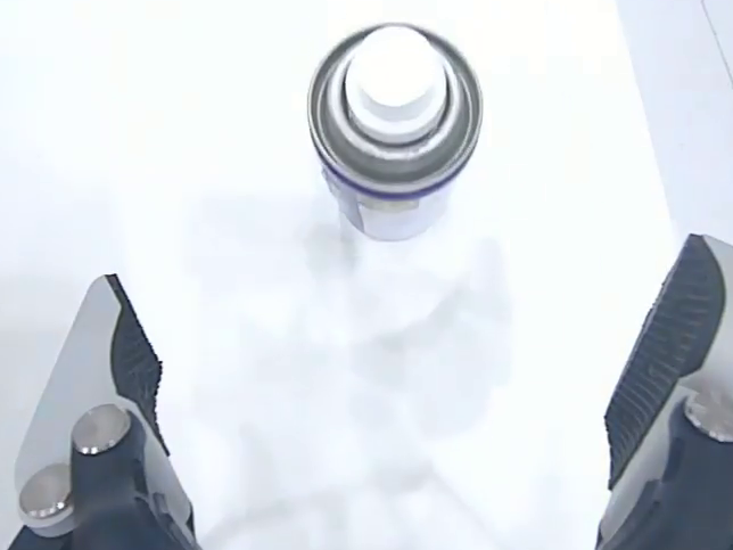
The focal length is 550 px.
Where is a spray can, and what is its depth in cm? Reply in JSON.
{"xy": [394, 105], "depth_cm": 12.7}
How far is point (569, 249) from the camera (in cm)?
23.5
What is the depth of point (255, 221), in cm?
22.8
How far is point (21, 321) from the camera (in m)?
0.217
